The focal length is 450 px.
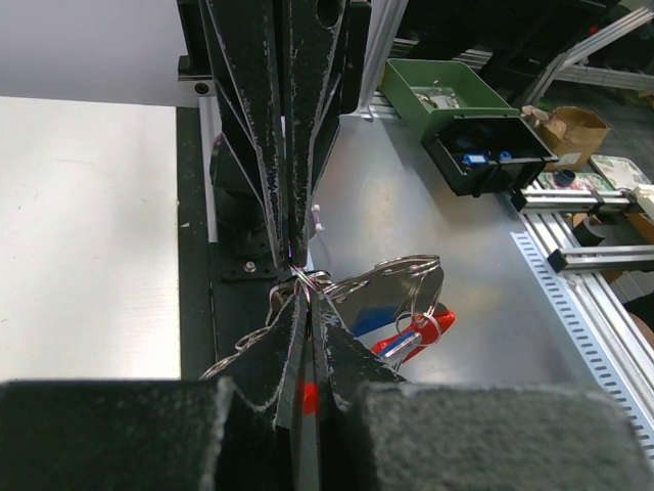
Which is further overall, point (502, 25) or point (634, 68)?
point (634, 68)

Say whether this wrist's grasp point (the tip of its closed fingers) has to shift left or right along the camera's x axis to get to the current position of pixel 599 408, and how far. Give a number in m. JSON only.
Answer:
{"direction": "right", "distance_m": 0.025}

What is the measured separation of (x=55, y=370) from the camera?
1.342 ft

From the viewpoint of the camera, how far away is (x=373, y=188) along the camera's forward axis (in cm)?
68.8

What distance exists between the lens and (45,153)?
1.871ft

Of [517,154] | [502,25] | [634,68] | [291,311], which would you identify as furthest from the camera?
[634,68]

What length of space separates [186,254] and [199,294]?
0.193 feet

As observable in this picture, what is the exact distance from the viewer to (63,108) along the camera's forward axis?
632mm

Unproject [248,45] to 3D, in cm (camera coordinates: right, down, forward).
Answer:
(-2.4, -6.1, 13.6)

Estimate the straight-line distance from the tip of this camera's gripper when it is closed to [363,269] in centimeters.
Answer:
43.5

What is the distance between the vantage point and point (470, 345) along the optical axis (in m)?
0.550

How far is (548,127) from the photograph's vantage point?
91.90 inches

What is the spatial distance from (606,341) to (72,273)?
2.236ft

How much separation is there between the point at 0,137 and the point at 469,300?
65.8 cm

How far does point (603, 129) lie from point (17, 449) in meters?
2.757

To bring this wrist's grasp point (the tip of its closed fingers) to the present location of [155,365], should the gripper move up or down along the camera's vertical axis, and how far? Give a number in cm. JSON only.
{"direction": "down", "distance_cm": 10.0}

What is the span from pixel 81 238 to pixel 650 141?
11.821ft

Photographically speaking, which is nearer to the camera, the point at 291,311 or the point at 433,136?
the point at 291,311

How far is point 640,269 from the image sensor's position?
718 millimetres

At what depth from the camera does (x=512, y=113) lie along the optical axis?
0.774m

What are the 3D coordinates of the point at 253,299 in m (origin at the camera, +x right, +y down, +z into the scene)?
(-0.085, 0.062, 0.511)

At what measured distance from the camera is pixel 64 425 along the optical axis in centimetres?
3.1

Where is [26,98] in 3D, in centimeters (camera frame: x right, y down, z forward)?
(-47.1, -23.0, 67.8)

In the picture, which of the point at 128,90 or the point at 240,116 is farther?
the point at 128,90

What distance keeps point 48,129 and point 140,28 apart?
7.90 inches

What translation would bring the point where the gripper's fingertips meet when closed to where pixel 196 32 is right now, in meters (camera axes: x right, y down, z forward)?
(-0.047, -0.105, 0.027)

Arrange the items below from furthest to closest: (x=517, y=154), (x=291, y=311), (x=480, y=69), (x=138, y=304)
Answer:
1. (x=480, y=69)
2. (x=517, y=154)
3. (x=138, y=304)
4. (x=291, y=311)
